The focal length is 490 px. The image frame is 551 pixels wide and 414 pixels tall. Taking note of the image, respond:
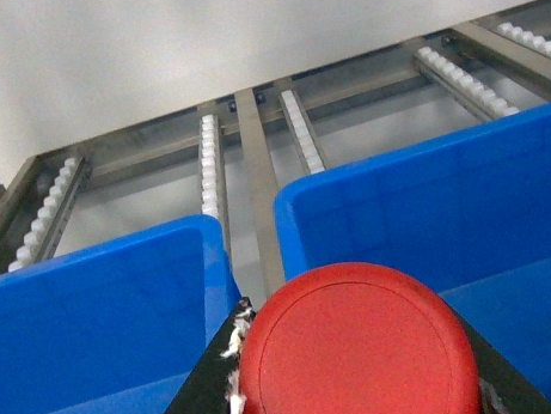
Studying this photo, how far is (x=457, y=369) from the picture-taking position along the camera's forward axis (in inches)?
2.65

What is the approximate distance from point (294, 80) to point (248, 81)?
0.311 feet

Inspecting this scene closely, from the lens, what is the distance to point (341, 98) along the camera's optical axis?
3.219ft

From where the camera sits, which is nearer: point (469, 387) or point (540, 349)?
point (469, 387)

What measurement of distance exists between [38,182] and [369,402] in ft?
3.306

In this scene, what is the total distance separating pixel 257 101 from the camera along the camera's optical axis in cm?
97.0

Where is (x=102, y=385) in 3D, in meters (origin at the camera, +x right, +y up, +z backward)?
(-0.157, -0.163, -0.447)

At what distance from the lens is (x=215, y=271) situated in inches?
12.57

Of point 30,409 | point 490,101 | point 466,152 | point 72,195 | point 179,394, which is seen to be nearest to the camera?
point 179,394

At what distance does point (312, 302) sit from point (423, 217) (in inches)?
13.14

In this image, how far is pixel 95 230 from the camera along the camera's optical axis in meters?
1.073

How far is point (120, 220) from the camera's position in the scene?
106.8cm

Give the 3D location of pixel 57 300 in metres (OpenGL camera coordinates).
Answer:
(-0.171, -0.074, -0.388)

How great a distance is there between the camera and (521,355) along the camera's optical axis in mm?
380

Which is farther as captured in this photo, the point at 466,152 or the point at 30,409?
the point at 30,409

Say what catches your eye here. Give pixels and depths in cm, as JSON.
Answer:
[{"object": "red button", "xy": [356, 376], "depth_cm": 6.9}]

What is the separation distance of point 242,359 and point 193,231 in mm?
296

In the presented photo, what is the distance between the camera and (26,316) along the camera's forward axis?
0.394 metres
